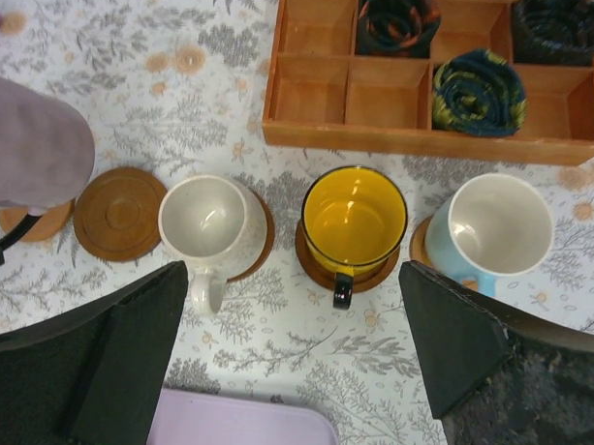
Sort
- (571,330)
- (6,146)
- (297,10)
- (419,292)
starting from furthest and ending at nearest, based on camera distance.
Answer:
(297,10) → (6,146) → (419,292) → (571,330)

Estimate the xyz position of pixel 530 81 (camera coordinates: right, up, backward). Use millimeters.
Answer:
(259, 156, -417)

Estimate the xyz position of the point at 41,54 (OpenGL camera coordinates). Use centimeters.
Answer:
(-33.5, 22.1, -49.0)

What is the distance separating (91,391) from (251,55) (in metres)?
0.462

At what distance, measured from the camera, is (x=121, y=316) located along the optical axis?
94mm

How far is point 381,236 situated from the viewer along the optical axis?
391mm

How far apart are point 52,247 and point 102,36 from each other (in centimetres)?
28.3

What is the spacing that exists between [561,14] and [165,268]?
0.492m

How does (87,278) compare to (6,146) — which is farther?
(87,278)

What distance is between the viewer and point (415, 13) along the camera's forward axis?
408mm

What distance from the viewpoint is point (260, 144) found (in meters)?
0.440

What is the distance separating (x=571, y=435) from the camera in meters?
0.062

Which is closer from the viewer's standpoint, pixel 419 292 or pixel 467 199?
pixel 419 292

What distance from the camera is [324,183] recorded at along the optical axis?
333 millimetres

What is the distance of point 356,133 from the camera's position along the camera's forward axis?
0.392 m

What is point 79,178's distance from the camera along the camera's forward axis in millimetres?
279

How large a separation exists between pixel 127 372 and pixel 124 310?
17 millimetres

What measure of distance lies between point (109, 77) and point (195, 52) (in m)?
0.114

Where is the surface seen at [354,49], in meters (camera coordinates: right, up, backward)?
(0.062, 0.188, -0.410)

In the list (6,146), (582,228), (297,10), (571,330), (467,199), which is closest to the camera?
(571,330)

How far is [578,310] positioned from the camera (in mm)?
376

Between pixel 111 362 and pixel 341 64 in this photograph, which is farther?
pixel 341 64

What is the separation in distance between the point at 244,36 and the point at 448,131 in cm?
28.0
